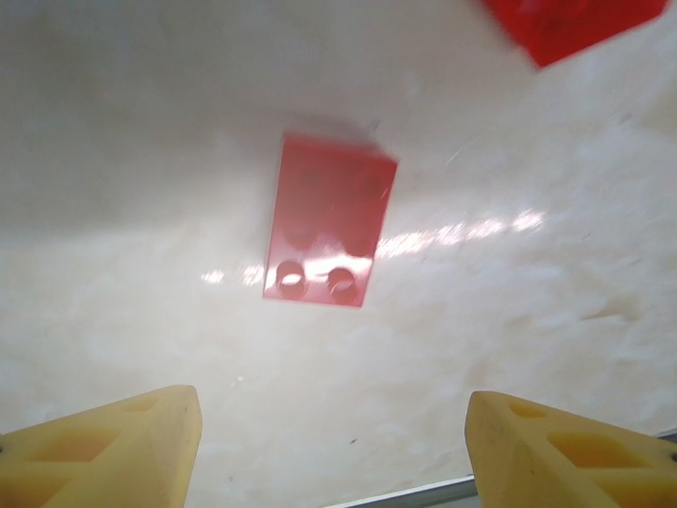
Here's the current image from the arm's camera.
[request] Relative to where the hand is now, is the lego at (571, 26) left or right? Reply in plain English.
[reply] I'm going with right.
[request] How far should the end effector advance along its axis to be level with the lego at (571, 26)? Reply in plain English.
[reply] 4.8 centimetres.
